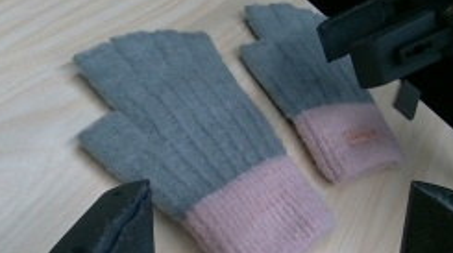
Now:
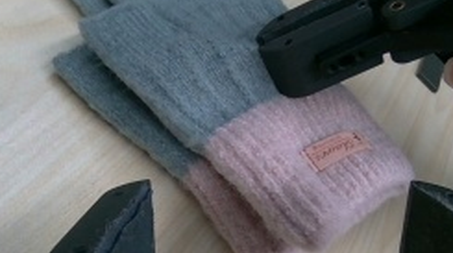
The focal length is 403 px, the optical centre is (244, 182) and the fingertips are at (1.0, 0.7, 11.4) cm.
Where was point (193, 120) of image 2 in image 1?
[186, 186]
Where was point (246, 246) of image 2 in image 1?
out of view
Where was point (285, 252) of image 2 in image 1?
out of view
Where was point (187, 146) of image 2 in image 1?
[184, 198]
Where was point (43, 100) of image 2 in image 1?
[71, 169]
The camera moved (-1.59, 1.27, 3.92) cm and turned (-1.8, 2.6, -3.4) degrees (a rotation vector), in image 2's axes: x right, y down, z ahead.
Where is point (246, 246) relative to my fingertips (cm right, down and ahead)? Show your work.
Same point in image 1: out of view, so can't triangulate
Depth ≈ 14.3 cm
Right of the camera = (x − centre x) × depth ÷ focal length = (246 − 244) × 14.3 ÷ 403 = 0.1 cm
Down from the camera = (y − centre y) × depth ÷ focal length = (246 − 182) × 14.3 ÷ 403 = 2.3 cm
From the fingertips = (right, down, depth) − fingertips = (0.1, 2.3, 14.3) − (1.0, 0.7, 11.4) = (-0.9, 1.6, 2.9) cm
Would the fingertips close on that exact spot? no
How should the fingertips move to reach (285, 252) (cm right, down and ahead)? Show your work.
Same point in image 1: out of view, so can't triangulate
Depth ≈ 14.5 cm
Right of the camera = (x − centre x) × depth ÷ focal length = (285 − 244) × 14.5 ÷ 403 = 1.5 cm
Down from the camera = (y − centre y) × depth ÷ focal length = (252 − 182) × 14.5 ÷ 403 = 2.5 cm
From the fingertips = (right, down, depth) − fingertips = (1.5, 2.5, 14.5) − (1.0, 0.7, 11.4) = (0.5, 1.8, 3.1) cm
Would the fingertips close on that exact spot? no
